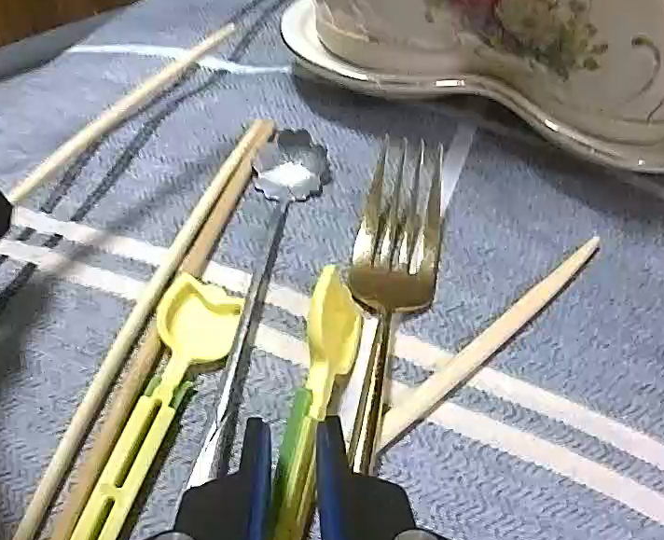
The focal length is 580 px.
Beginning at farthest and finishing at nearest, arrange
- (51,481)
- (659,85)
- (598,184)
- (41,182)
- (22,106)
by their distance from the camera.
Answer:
(22,106), (598,184), (41,182), (659,85), (51,481)

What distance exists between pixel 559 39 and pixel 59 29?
4.308 feet

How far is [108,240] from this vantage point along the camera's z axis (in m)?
0.183

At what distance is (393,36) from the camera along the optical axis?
0.650 feet

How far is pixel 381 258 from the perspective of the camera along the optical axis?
0.178m

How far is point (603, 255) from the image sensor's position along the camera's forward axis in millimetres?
184

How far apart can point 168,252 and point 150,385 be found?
1.95 inches

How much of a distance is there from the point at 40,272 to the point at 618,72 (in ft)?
0.659

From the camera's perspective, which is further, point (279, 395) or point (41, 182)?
point (41, 182)

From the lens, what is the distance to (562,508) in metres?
0.129

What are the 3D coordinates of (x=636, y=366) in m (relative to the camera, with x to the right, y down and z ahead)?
(0.093, 0.028, 0.155)

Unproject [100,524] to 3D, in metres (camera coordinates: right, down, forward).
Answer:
(-0.055, 0.061, 0.120)

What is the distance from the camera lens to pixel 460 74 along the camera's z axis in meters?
0.209

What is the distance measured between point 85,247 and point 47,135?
7.5 cm

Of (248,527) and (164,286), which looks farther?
(164,286)

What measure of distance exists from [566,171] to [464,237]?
0.196 feet

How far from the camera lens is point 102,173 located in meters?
0.203

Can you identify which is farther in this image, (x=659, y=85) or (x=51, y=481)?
(x=659, y=85)

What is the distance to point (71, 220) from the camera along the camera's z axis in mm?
188

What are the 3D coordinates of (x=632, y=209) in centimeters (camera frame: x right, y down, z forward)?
(11.5, -2.4, 19.8)

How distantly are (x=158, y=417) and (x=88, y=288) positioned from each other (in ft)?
0.184

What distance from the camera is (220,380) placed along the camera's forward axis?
14.9 centimetres

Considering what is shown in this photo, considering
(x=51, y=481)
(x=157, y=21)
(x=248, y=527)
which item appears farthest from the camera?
(x=157, y=21)
